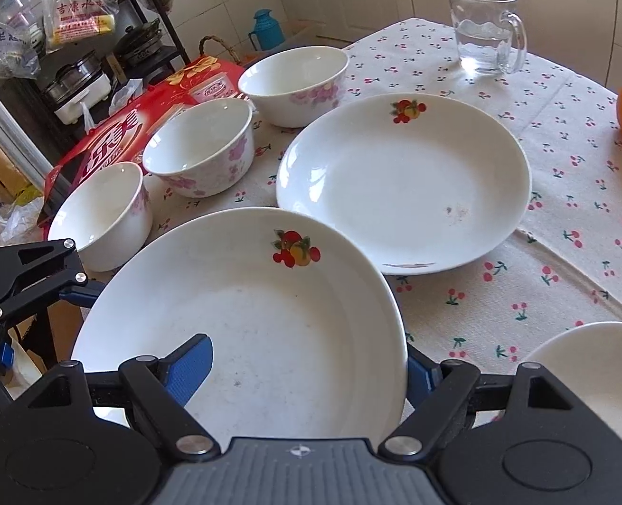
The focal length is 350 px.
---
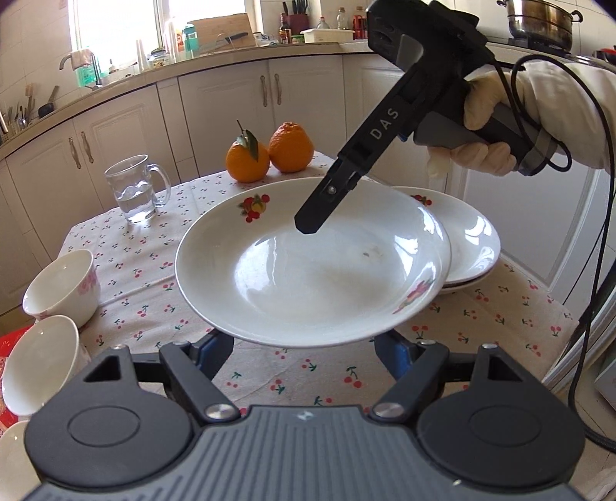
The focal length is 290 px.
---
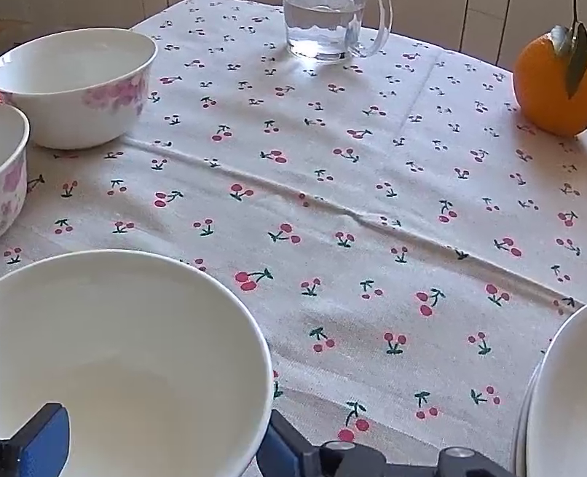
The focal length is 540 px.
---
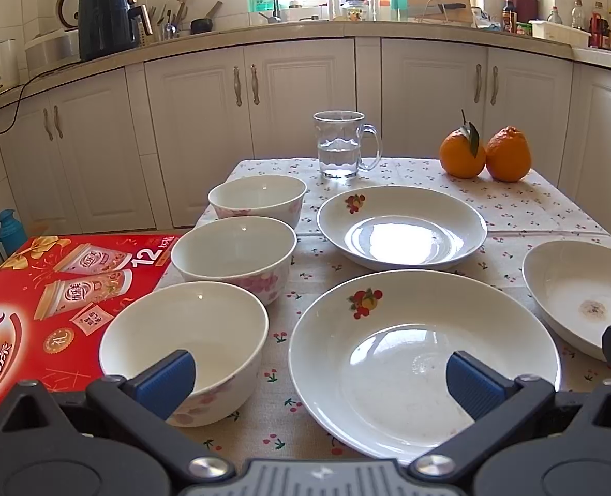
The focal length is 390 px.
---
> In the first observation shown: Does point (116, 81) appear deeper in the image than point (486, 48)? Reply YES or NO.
YES
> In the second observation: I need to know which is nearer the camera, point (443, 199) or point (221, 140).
point (443, 199)
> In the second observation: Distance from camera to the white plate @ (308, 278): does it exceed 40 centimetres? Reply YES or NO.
NO
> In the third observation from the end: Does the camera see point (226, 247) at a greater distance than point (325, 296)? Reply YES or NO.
YES
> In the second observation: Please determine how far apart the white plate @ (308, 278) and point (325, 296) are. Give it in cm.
1.9
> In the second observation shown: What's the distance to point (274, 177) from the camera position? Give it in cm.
49.3
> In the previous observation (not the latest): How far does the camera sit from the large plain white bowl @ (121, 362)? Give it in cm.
16.6
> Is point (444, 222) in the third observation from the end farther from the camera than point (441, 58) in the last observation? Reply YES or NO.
NO
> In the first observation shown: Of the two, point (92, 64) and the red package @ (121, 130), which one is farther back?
point (92, 64)
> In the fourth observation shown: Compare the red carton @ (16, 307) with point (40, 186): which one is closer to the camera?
red carton @ (16, 307)
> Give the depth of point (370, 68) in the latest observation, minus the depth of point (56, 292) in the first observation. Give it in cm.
99.9
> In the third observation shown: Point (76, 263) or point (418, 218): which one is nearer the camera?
point (76, 263)
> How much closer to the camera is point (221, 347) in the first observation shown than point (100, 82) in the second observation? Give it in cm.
77.8
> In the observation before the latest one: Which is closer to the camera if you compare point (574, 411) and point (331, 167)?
point (574, 411)
